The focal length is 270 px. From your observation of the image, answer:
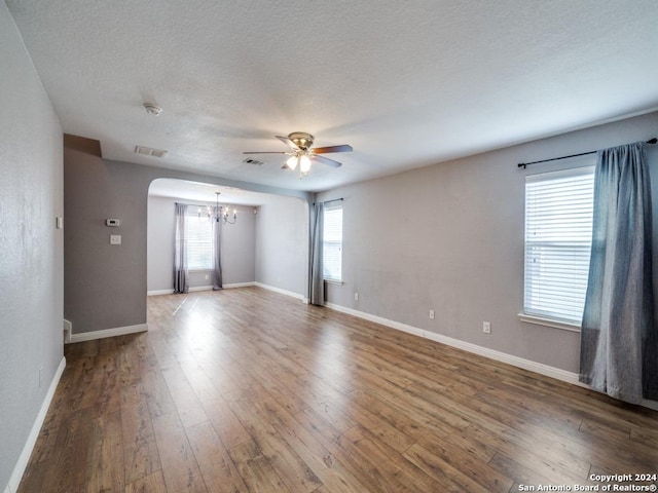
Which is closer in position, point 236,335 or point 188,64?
point 188,64

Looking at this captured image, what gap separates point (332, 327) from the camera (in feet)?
15.2

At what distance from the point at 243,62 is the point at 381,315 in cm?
417

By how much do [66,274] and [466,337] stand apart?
5480mm

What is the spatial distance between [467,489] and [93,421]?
8.85 ft

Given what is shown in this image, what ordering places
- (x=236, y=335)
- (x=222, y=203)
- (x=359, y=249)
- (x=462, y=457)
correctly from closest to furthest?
(x=462, y=457), (x=236, y=335), (x=359, y=249), (x=222, y=203)

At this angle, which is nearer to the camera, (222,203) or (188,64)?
(188,64)

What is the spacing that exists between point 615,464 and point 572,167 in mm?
2574

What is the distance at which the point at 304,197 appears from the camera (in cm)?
623

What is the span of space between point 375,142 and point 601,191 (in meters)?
2.25

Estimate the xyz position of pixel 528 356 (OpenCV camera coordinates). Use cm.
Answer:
(228, 126, 312)

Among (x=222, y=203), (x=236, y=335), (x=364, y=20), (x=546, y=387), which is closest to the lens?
(x=364, y=20)

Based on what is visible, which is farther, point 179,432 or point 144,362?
point 144,362

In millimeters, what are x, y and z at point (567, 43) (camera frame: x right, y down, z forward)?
(1419, -1210, 1633)

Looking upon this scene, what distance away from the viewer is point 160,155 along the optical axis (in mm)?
3791

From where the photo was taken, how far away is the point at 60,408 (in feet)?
7.54

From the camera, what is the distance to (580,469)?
173cm

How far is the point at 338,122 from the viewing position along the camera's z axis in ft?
8.82

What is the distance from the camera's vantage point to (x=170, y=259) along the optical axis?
752 centimetres

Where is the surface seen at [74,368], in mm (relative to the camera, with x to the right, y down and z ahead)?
(-2830, 1355, 3047)

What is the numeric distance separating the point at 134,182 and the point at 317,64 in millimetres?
3796

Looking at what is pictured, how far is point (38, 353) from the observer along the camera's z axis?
2076 mm

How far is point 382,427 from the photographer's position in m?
2.10
